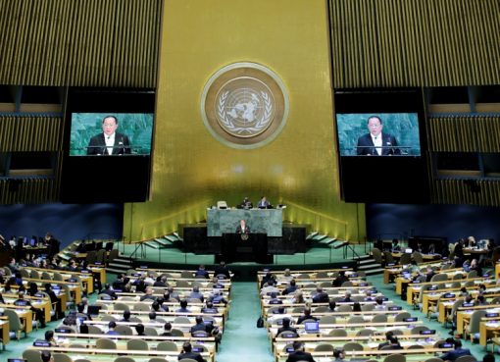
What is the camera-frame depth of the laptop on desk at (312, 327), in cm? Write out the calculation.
Edge pixels: (304, 327), (319, 327)
True size across the view ≈ 27.2 cm
Size in the image = 319 - 304 = 15 px
Focal length ≈ 590 px
Depth = focal length * true size / size in the image = 590 * 27.2 / 15 = 1069.9 cm
